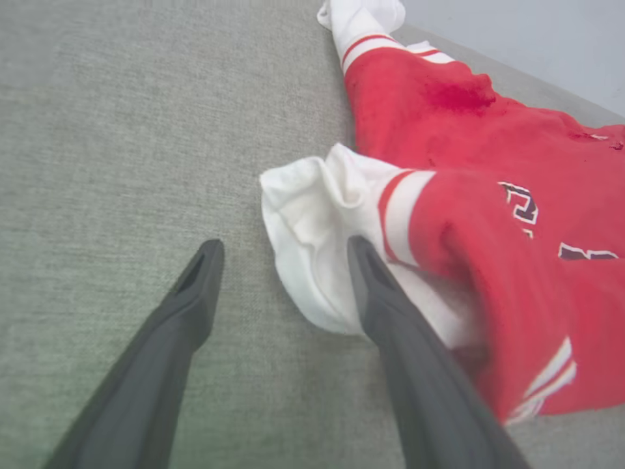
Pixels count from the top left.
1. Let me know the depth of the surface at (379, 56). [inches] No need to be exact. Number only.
7
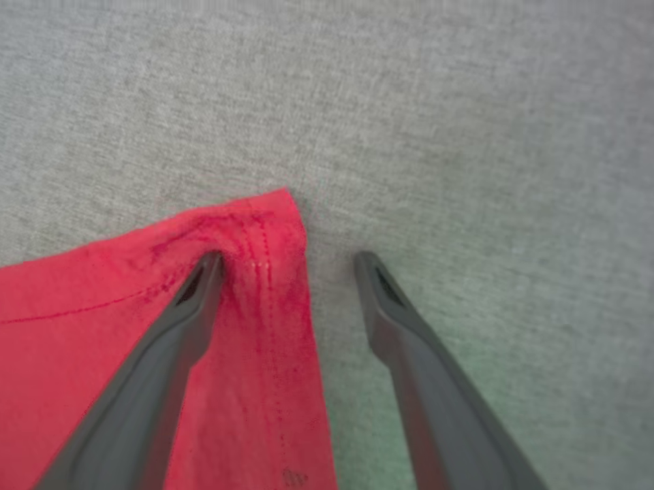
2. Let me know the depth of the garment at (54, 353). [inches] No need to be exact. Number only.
4
